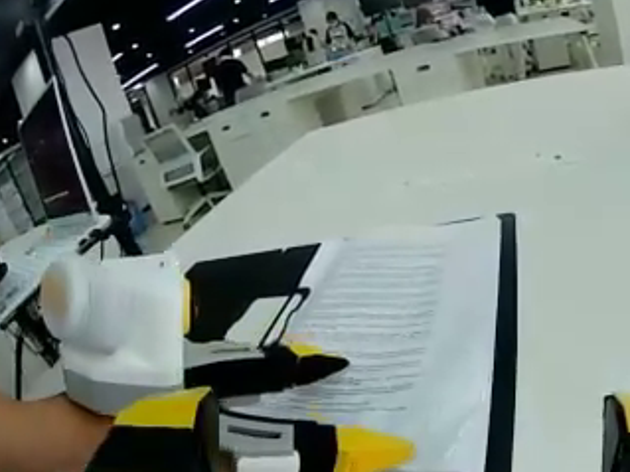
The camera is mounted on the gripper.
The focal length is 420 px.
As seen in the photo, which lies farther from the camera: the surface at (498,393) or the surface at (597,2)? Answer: The surface at (597,2) is more distant.
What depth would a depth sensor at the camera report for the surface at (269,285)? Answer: Estimated at 1.6 ft.
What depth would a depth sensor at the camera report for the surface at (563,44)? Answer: Estimated at 12.2 ft.
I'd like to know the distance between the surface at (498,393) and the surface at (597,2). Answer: About 10.0 ft.
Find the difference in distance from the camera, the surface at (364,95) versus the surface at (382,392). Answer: About 12.2 ft further away.
